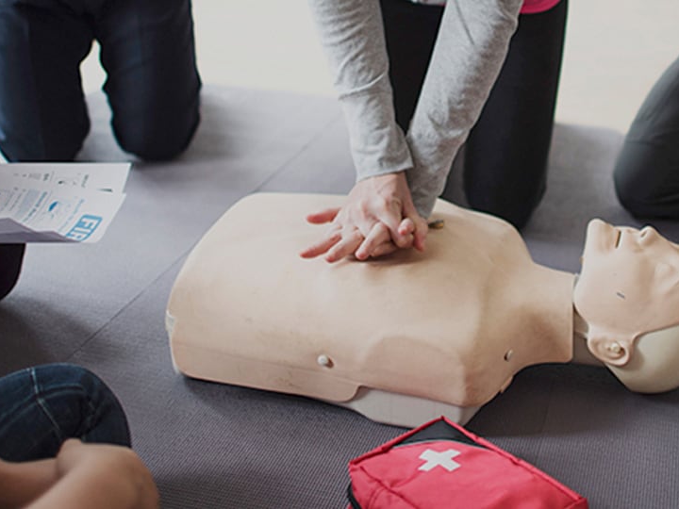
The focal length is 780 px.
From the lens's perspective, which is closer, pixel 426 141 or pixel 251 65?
pixel 426 141

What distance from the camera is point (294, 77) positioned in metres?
2.49

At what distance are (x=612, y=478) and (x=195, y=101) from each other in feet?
4.54

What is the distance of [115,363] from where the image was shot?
4.20 ft

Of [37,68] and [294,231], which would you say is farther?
[37,68]

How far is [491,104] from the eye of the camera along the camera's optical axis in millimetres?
1584

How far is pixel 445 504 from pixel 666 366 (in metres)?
0.42

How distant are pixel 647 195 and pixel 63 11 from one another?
135cm

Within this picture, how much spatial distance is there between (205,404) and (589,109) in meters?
1.55

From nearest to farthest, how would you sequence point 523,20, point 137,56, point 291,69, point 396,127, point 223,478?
point 223,478 < point 396,127 < point 523,20 < point 137,56 < point 291,69

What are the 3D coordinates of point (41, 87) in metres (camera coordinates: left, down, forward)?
(0.67, -0.38, 1.78)

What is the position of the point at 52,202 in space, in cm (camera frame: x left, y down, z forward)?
(44, -8, 121)

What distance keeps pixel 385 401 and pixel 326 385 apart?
0.09 meters

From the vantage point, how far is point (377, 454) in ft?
3.29

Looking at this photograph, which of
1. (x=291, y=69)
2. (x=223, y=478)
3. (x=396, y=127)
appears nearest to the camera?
(x=223, y=478)

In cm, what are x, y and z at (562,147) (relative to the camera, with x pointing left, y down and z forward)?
(-57, -28, 201)

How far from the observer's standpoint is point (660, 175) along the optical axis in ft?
5.39

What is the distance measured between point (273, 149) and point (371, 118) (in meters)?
0.81

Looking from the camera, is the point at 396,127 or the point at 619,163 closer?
the point at 396,127

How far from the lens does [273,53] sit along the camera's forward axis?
2733mm

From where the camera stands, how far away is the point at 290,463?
1.08 metres

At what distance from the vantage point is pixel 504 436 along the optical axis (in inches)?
44.2

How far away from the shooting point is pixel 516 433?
1130 mm
